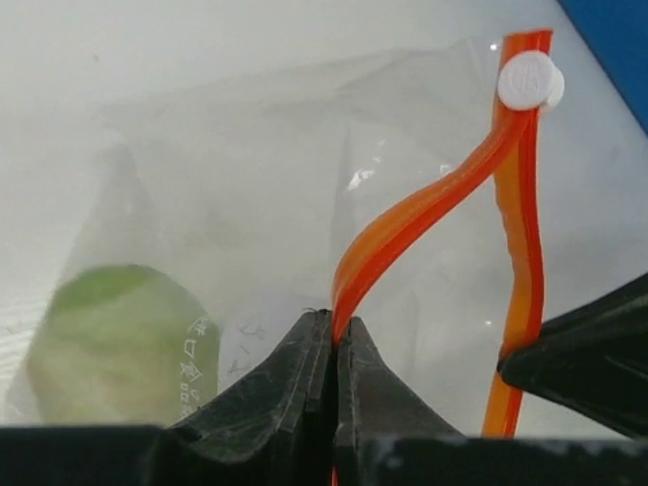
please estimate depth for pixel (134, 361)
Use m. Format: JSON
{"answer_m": 0.352}

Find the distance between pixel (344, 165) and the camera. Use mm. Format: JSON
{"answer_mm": 422}

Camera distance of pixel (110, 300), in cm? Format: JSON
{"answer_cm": 35.3}

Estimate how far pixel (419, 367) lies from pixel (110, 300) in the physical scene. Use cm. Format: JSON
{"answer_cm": 20.7}

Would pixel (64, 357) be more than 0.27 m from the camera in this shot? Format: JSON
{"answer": true}

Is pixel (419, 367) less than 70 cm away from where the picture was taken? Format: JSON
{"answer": true}

